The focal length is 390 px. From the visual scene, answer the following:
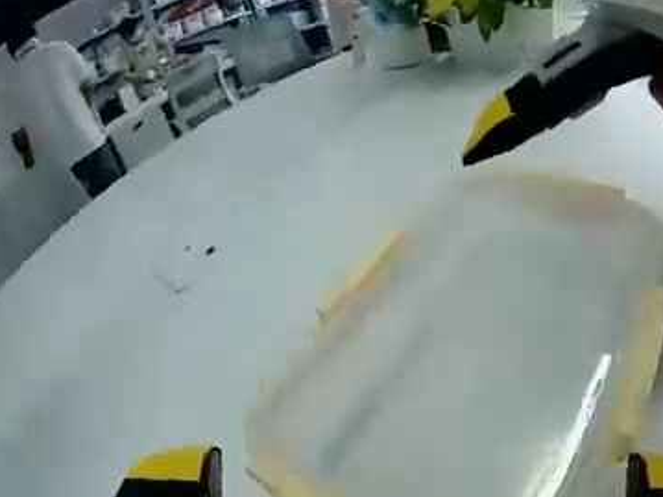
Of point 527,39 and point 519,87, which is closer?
point 519,87

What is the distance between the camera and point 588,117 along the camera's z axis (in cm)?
36.9

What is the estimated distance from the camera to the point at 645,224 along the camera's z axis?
214 mm

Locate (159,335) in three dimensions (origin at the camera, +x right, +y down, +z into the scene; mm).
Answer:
(-145, 67, 297)

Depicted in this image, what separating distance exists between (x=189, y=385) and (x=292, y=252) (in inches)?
5.33

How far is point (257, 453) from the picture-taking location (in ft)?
0.617

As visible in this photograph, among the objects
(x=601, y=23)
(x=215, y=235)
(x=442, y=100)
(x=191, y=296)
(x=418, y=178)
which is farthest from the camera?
(x=442, y=100)

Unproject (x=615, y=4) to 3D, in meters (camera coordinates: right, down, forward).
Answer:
(0.119, -0.117, 0.117)

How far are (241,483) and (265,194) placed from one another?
311mm

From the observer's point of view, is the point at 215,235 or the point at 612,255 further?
the point at 215,235

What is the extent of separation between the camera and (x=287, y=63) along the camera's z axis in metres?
2.228

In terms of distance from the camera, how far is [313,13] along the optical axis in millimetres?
4608

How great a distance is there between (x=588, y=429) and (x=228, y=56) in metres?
2.334

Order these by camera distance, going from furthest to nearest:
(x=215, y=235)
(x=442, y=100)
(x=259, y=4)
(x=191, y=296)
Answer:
(x=259, y=4)
(x=442, y=100)
(x=215, y=235)
(x=191, y=296)

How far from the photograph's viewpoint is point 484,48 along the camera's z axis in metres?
0.582

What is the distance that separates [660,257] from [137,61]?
16.304 ft

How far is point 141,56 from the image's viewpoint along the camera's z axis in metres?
3.811

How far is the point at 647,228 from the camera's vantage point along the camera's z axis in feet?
0.693

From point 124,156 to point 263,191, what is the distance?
2.593m

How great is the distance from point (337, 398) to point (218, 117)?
2.802 ft

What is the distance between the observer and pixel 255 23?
7.098 feet

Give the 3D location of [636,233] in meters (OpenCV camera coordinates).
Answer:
(0.208, -0.014, 0.212)

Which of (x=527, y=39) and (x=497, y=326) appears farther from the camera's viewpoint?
(x=527, y=39)
